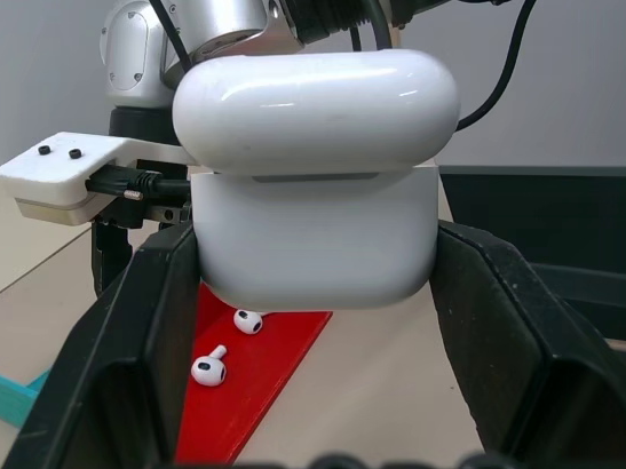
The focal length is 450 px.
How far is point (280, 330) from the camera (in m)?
0.270
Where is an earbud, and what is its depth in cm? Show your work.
Pixel: (247, 322)
Edges: (234, 321), (263, 324)
Apparent span = √((263 − 234)² + (324 − 321)²) = 29 px
Physical span ≈ 1.8 cm
Depth = focal length × physical span / apparent span = 450 × 1.8 / 29 = 27.9 cm
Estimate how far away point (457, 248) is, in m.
0.083
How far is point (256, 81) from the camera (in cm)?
7.4
